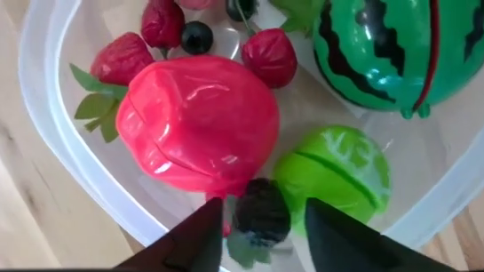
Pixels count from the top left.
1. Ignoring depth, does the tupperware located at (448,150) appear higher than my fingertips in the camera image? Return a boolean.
true
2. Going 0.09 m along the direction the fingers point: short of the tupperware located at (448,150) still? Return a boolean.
false
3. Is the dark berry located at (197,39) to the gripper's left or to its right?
left
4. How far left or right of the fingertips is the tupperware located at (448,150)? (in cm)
right: 10.4 cm
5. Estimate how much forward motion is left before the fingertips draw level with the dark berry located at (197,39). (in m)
0.047 m
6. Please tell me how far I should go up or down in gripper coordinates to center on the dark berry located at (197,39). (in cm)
up: 6.4 cm
